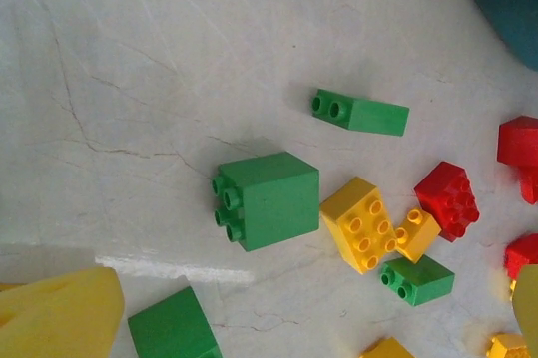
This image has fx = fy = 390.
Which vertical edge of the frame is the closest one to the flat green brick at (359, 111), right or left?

Right

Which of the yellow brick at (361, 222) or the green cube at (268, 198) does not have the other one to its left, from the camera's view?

The green cube

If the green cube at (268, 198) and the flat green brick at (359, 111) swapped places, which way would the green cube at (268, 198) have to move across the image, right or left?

Right

